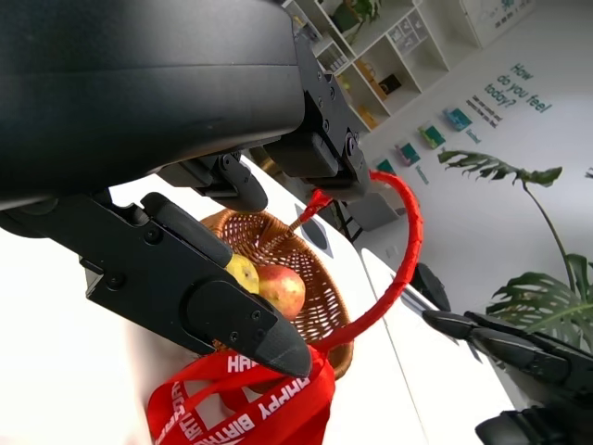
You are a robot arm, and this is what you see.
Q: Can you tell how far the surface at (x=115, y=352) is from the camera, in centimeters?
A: 26.0
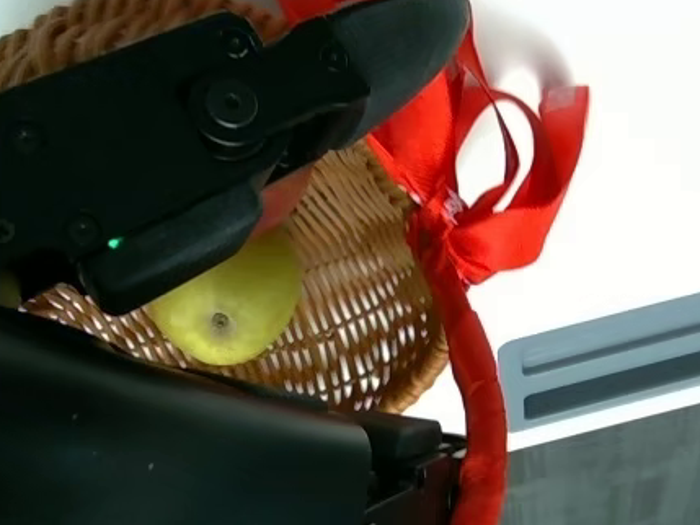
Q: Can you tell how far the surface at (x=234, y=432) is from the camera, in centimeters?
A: 7.1
